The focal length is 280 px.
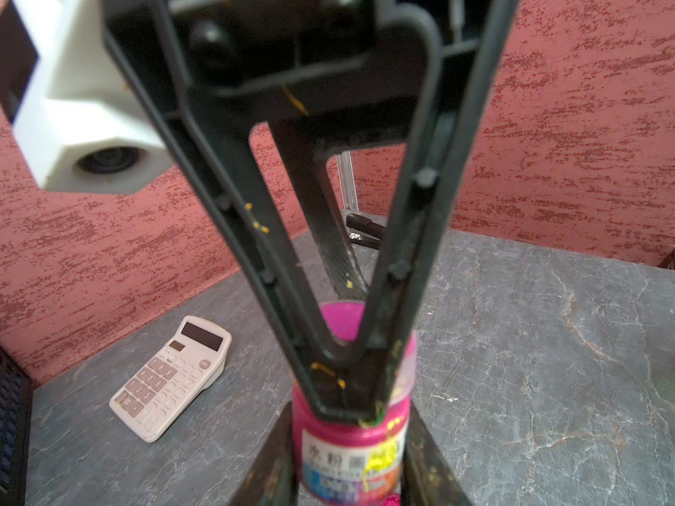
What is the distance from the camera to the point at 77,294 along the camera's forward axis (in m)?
0.509

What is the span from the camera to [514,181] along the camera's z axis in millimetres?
587

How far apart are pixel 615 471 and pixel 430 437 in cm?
30.5

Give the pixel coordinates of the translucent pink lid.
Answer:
[405,376]

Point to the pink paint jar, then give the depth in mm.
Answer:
(340, 442), 64 mm

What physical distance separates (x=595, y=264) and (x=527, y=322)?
19.8 cm

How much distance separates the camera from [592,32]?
0.423m

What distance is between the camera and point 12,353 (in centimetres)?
46.8

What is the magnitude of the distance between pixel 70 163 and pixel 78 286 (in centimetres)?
56.3

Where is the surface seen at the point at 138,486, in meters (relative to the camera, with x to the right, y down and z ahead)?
(-0.210, 0.231, 0.310)

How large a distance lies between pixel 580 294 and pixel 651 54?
0.341 meters

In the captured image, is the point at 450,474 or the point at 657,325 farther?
the point at 657,325

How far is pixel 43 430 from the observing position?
0.396m

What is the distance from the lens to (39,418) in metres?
0.414

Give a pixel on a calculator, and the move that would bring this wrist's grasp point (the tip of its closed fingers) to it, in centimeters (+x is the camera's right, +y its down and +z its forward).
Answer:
(173, 376), offset (-22.9, 11.0, 30.7)

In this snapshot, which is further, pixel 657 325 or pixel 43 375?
pixel 43 375

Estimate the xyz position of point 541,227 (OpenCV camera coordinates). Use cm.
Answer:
(43.6, -5.2, 58.8)

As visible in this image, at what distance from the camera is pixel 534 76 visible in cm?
49.2

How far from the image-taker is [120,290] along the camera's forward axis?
0.552 meters

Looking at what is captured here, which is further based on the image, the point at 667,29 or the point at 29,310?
the point at 29,310
